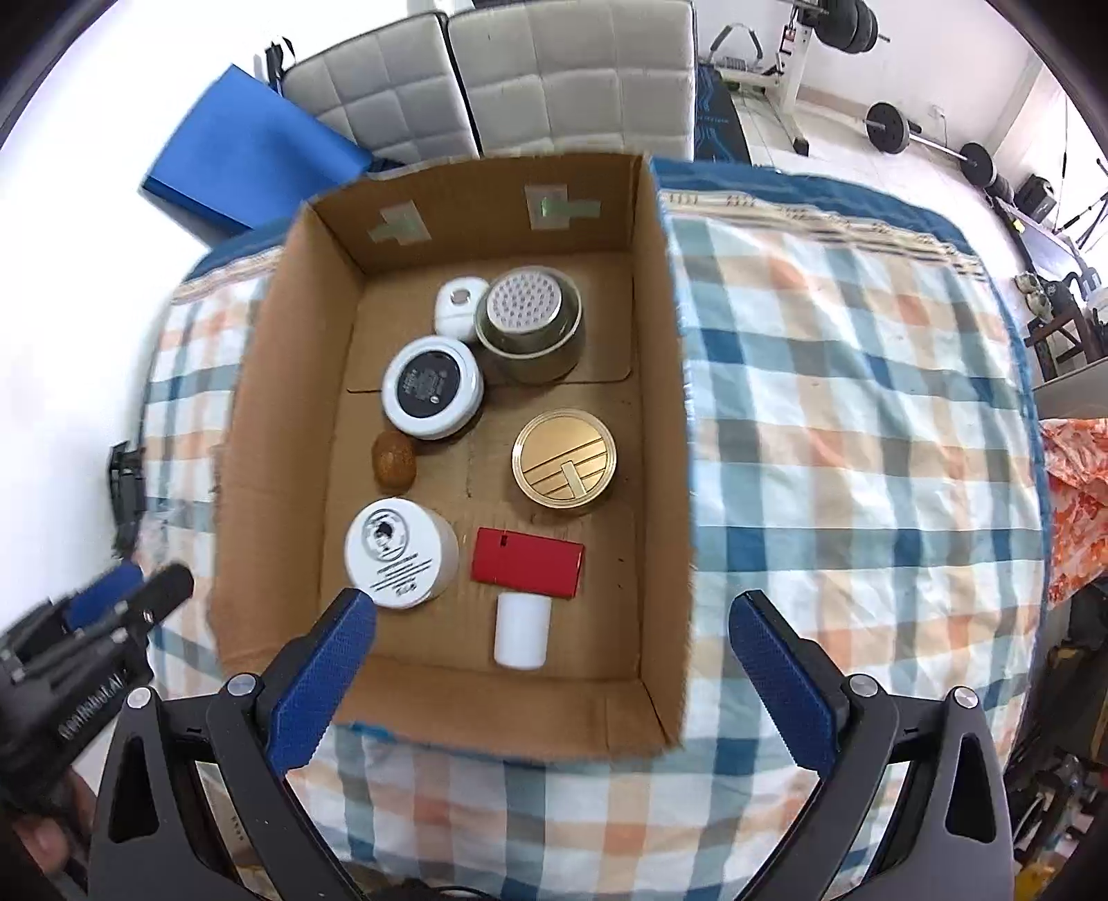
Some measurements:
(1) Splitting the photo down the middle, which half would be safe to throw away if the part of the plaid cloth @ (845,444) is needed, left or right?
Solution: left
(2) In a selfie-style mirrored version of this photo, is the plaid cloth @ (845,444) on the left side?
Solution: yes
